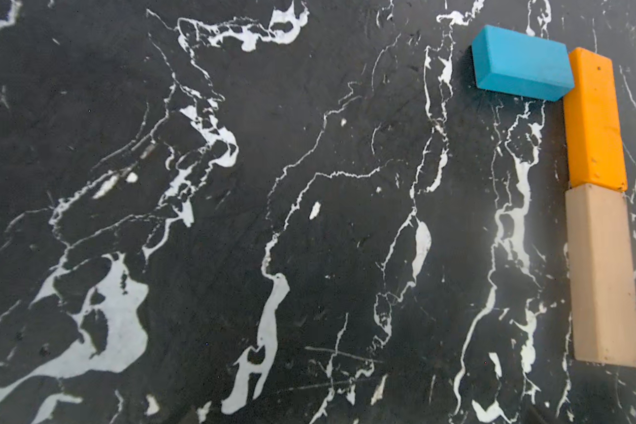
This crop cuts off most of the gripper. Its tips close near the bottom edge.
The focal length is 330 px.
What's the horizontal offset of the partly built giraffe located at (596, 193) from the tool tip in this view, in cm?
13.1 to the right
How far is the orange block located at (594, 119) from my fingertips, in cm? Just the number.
21.0
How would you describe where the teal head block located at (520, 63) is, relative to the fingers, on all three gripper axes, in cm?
9.2 to the right, 8.4 up and 15.0 forward
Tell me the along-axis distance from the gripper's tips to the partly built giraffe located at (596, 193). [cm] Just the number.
11.3
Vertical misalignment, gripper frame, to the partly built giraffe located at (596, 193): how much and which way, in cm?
2.4 up
